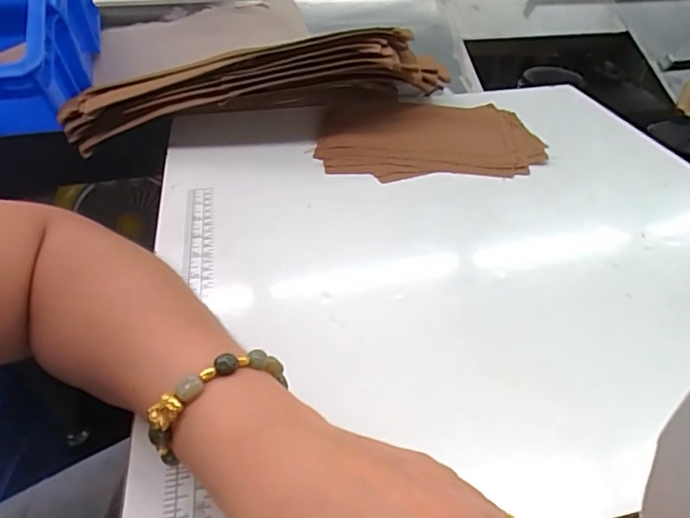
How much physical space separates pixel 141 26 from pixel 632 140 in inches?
28.45

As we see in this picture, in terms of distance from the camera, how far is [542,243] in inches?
19.69

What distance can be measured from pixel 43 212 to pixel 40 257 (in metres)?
0.039

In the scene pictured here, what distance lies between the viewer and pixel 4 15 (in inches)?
27.64

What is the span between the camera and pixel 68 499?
0.364 m

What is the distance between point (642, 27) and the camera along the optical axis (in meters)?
0.886

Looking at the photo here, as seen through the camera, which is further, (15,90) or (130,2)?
(130,2)

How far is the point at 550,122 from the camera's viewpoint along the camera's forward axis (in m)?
0.541

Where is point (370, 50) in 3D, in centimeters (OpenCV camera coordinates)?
(2.6, -21.5, 49.4)

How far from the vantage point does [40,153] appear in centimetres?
57.1

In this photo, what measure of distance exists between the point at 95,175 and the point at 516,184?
1.666 feet

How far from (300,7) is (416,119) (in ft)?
1.559

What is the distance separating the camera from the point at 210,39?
2.530 feet

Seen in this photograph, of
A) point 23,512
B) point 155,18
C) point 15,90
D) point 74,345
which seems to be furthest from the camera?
point 155,18

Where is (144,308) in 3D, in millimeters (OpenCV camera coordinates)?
(-103, 25, 246)

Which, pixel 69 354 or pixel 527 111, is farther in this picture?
pixel 527 111

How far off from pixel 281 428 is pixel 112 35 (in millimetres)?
799

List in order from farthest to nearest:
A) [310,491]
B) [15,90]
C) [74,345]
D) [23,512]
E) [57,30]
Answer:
[57,30] → [15,90] → [23,512] → [74,345] → [310,491]

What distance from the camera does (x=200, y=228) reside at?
1.356ft

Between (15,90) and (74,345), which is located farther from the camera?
(15,90)

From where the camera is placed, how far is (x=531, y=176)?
0.489m

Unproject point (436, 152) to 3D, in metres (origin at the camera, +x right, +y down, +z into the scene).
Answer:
(0.095, -0.111, 0.498)

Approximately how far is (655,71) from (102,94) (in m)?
0.901
